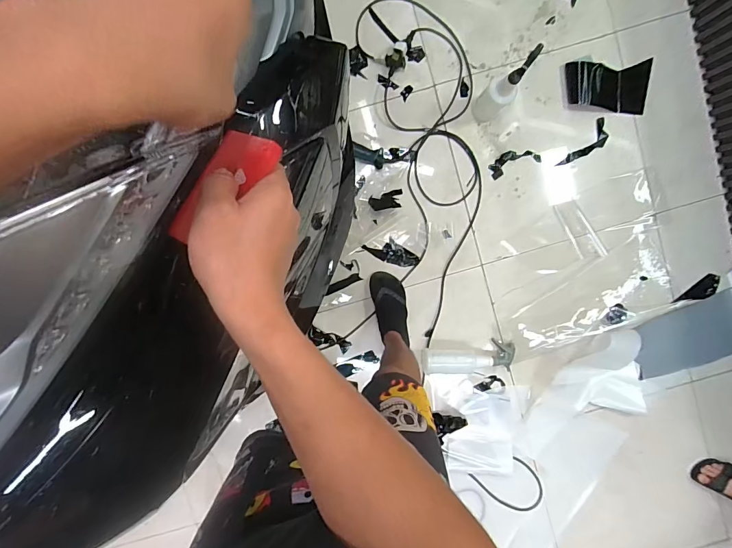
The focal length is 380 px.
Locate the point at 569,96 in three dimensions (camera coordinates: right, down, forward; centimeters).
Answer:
(66.1, -57.4, 124.0)

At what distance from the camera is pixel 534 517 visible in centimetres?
133.7

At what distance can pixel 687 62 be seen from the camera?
1.211 metres

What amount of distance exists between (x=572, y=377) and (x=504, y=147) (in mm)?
805

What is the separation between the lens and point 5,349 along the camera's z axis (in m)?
0.265

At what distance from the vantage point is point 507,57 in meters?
1.211

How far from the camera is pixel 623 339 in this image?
1246mm

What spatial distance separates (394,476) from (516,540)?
55.52 inches

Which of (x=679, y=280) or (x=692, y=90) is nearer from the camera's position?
(x=692, y=90)

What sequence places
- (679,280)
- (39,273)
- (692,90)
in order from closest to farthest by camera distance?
(39,273) → (692,90) → (679,280)

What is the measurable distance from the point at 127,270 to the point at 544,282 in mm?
1252

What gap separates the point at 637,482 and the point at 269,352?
1671 mm

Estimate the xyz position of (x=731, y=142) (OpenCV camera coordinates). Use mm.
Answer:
(1134, -409, 1186)

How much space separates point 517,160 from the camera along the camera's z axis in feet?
4.099

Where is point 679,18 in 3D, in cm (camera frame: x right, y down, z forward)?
(96.5, -78.6, 117.7)

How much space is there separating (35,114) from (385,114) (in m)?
1.193

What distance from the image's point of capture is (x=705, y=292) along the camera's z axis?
1.297 meters

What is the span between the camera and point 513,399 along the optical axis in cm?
128.9

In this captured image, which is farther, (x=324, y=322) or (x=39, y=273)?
(x=324, y=322)

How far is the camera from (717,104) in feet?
3.937

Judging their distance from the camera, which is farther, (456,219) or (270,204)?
(456,219)

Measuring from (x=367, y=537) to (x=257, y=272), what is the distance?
0.596ft

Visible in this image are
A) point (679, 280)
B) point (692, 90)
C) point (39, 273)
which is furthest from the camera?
point (679, 280)
